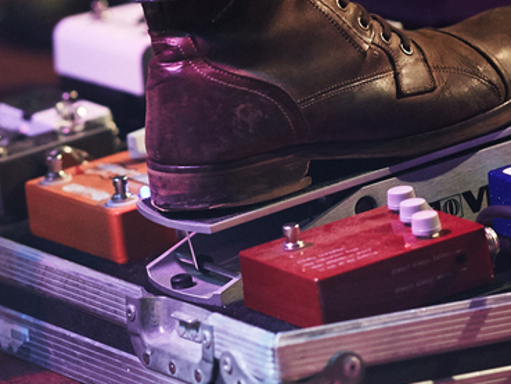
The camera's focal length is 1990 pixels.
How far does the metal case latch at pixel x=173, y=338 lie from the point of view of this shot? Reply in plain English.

1.39 m.

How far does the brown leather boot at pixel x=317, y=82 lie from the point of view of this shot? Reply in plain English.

I'd say 1.40 m.

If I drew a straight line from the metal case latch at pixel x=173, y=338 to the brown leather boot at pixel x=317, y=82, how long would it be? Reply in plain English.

It's about 0.21 m.

